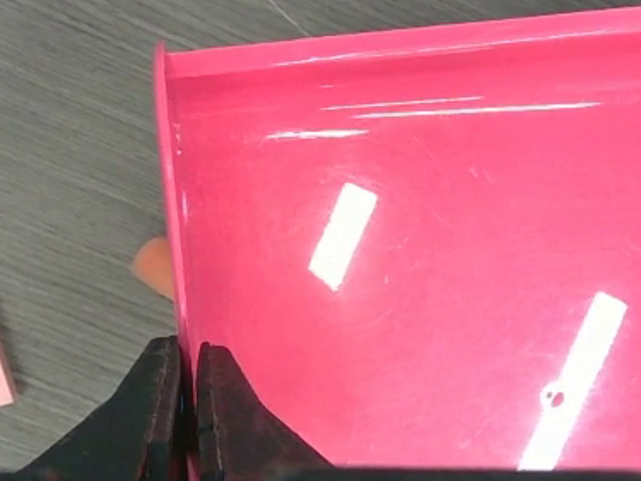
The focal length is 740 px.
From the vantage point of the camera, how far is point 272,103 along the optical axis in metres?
0.167

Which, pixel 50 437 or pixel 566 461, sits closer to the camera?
pixel 566 461

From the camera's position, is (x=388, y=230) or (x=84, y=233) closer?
(x=388, y=230)

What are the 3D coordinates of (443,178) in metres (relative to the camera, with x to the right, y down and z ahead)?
(0.027, -0.014, 0.176)

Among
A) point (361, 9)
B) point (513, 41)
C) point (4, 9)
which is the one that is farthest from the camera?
point (361, 9)

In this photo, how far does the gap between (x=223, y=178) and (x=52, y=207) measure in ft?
0.466

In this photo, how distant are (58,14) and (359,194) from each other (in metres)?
0.170

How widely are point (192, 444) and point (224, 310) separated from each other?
6.4 cm

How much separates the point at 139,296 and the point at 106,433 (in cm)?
20.5

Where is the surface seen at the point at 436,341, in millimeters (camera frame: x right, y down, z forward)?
(27, 24, 180)

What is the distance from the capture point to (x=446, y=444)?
0.601 feet

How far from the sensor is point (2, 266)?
0.914ft

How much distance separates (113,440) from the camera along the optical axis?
89 millimetres

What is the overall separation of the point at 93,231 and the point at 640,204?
192 mm

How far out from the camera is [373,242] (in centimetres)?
17.5

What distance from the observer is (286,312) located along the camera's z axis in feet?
0.569

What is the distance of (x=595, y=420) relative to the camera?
0.189 meters

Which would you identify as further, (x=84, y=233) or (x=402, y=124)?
(x=84, y=233)

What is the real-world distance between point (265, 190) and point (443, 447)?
0.247ft

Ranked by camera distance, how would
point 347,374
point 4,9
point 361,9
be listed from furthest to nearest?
point 361,9 > point 4,9 > point 347,374

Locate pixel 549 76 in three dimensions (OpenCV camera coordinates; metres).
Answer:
(0.049, -0.036, 0.174)

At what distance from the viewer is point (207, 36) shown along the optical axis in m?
0.291

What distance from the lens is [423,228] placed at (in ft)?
0.579
